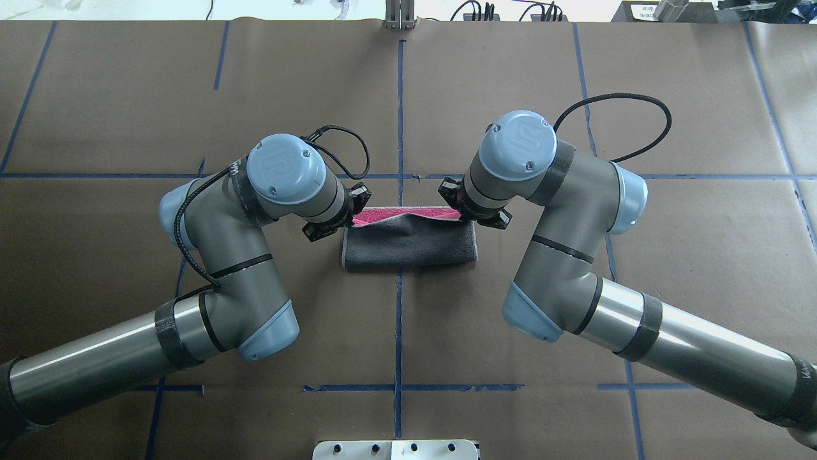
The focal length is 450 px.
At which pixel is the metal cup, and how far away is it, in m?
(667, 11), 1.078 m
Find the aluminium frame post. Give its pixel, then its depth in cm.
(399, 14), 99.2 cm
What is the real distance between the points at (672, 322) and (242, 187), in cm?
49.7
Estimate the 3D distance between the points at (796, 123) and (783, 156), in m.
0.085
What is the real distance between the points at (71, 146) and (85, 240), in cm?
21.5
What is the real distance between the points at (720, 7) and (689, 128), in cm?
44.7
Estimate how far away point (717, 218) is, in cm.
86.4
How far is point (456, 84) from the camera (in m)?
0.980
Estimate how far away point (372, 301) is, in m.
0.808
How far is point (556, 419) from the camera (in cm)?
74.0
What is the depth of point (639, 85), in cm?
98.0
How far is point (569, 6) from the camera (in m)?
1.200
